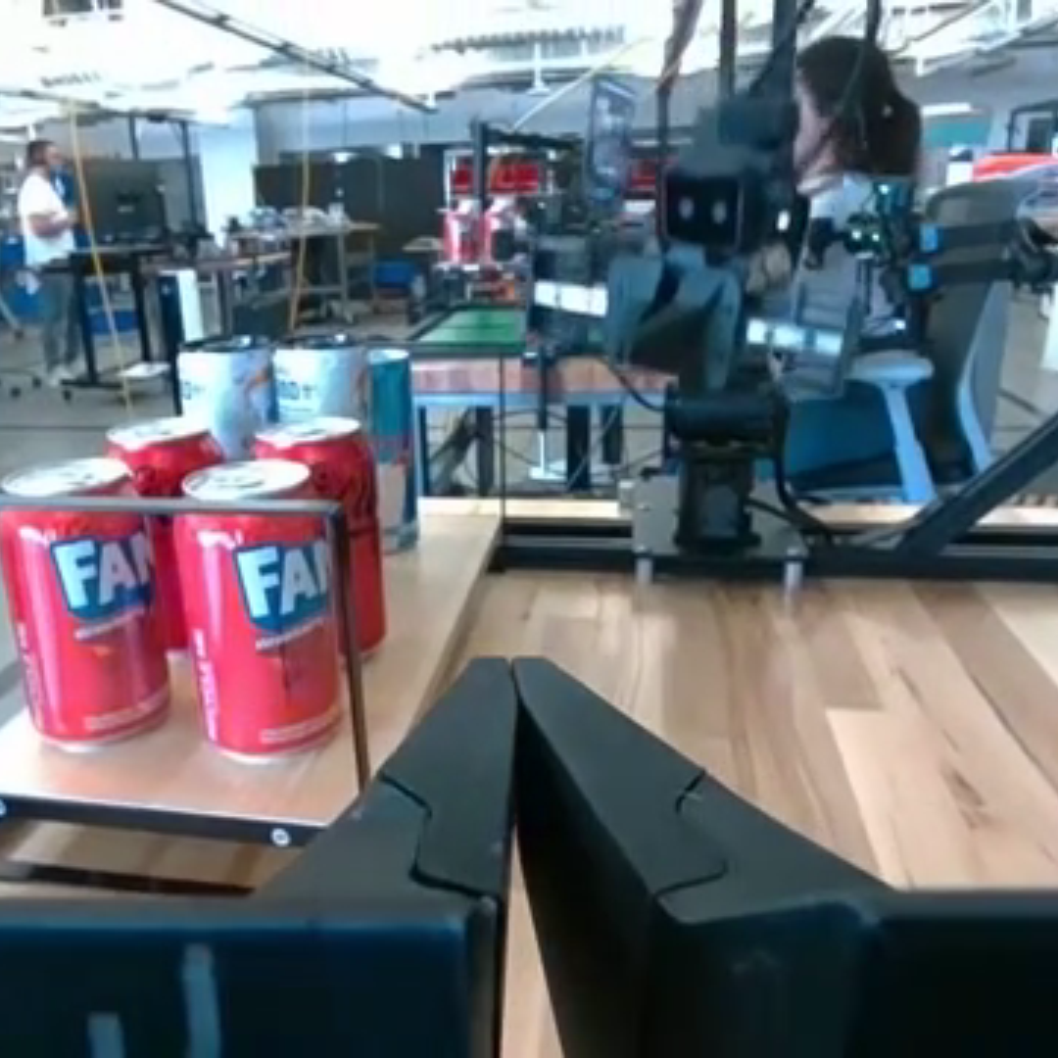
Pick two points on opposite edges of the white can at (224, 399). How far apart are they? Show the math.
True span ≈ 5.5 cm
Edges: (180, 399), (271, 399)
Span in the image = 271 - 180 = 91 px
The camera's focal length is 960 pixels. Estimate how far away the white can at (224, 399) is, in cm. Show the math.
Depth = focal length · true span / span in the image = 960 · 5.5 / 91 = 58.0 cm
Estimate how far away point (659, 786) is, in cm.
7.2
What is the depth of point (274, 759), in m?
0.42
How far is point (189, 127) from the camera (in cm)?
449.5
